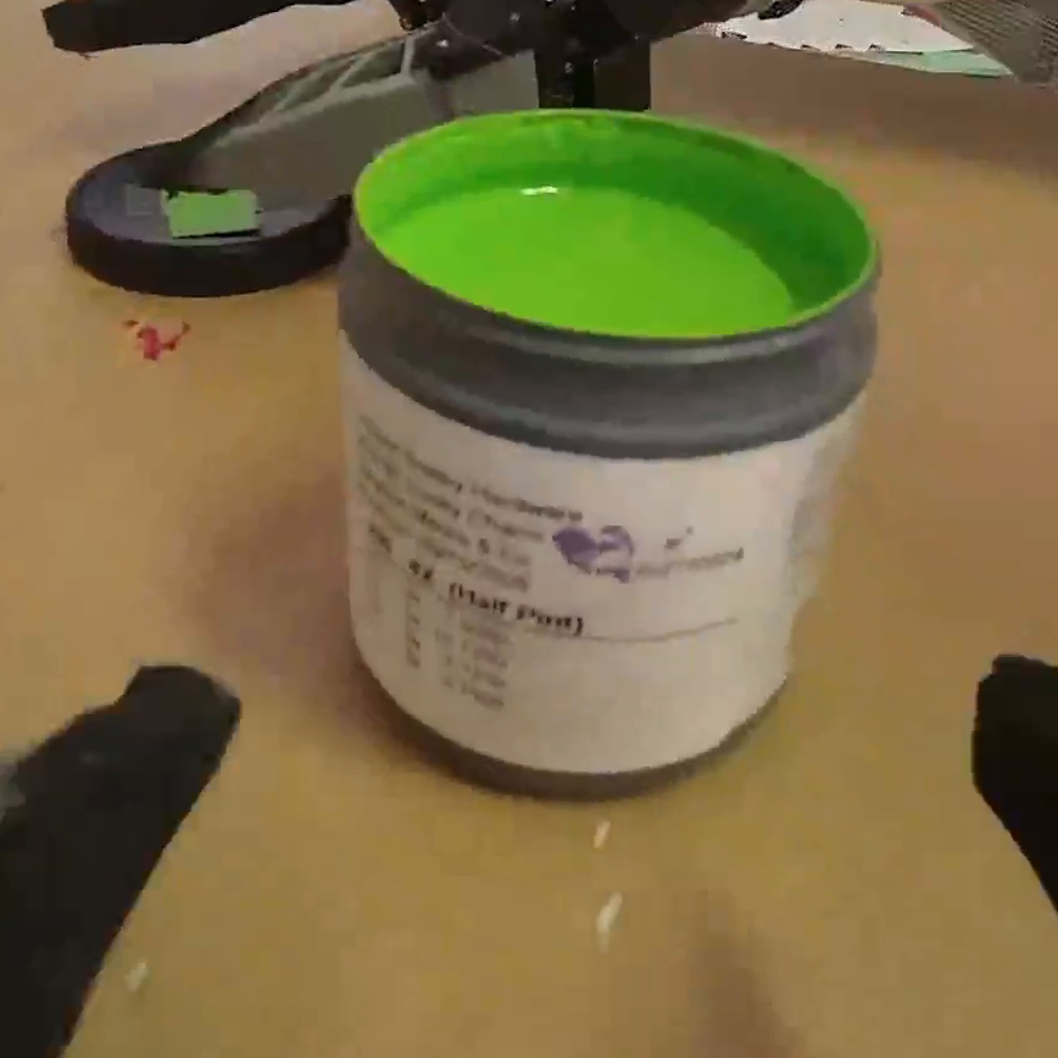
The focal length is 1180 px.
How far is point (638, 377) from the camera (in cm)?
13.0
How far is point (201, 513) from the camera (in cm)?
21.1
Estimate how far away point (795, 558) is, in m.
0.16
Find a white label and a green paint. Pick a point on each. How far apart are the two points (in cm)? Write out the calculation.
White label: at (562, 611), depth ~ 14.6 cm
Green paint: at (616, 224), depth ~ 16.7 cm
Gap in the image plane ~ 5.2 cm
Depth gap = 16.7 - 14.6 = 2.1 cm
Distance = sqrt(gap in the image plane**2 + depth gap**2) = sqrt(5.2**2 + 2.1**2) = 5.6 cm
